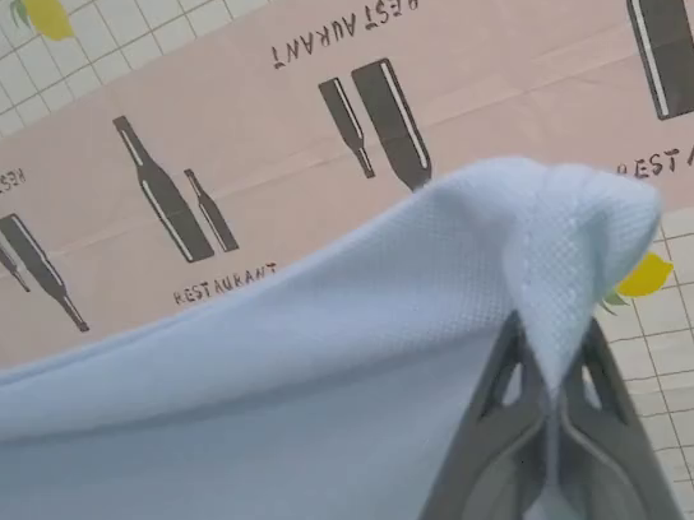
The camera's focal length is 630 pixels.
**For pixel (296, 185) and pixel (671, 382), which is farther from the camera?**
pixel (296, 185)

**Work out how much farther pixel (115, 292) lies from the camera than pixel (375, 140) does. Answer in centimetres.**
28.5 cm

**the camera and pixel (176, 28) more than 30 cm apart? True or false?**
true

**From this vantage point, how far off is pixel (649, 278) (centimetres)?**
57.7 cm

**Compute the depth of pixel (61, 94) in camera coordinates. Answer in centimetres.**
84.3 cm

